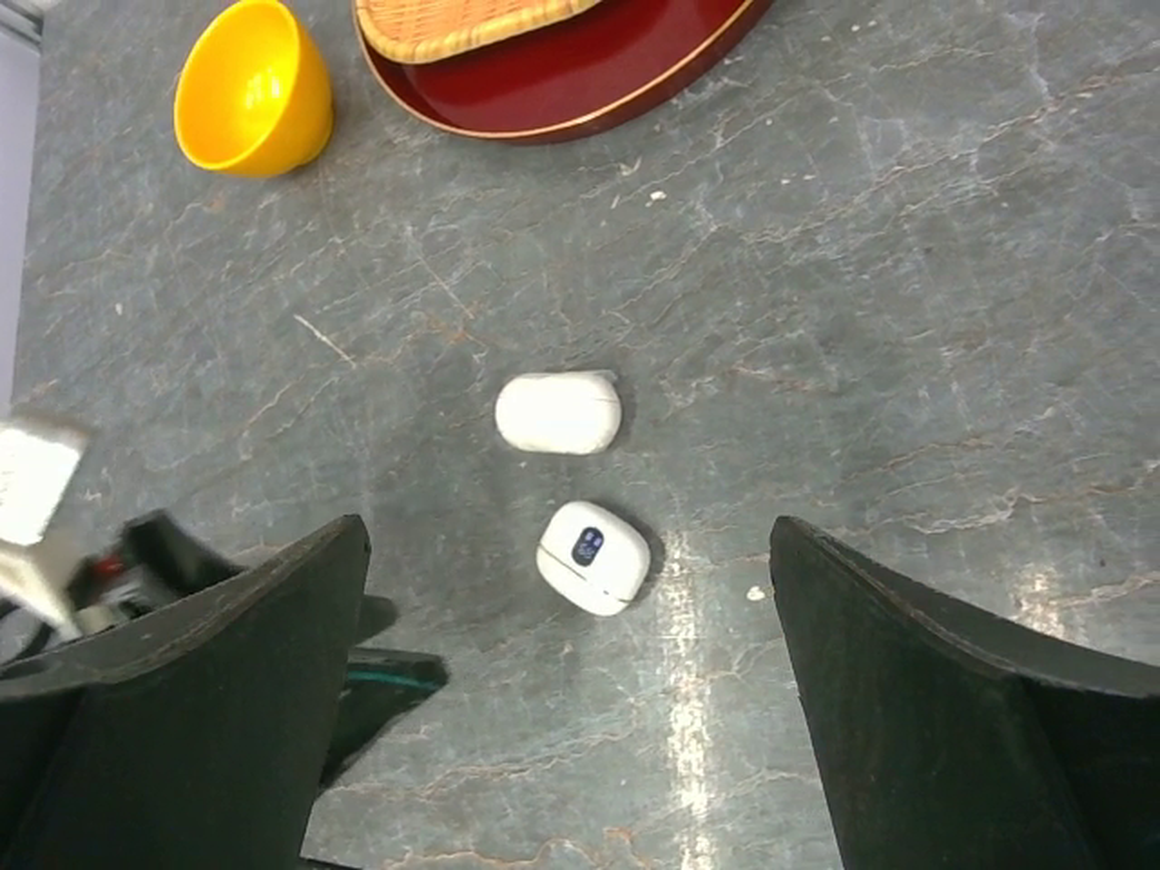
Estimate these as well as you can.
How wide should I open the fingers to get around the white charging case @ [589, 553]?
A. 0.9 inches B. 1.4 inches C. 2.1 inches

C

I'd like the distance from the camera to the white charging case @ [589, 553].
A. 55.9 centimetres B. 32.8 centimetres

B

